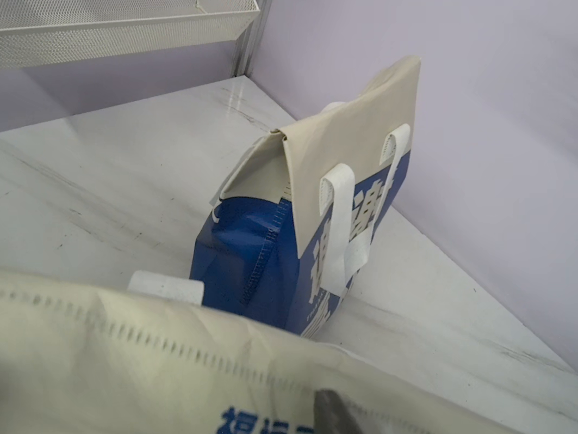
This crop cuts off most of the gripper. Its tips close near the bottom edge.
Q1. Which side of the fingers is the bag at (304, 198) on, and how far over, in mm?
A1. The side offset from the fingertips to the bag at (304, 198) works out to 34 mm to the right.

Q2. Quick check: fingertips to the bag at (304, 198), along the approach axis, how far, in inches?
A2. In the gripper's forward direction, the gap from the tips to the bag at (304, 198) measures 5.5 in.

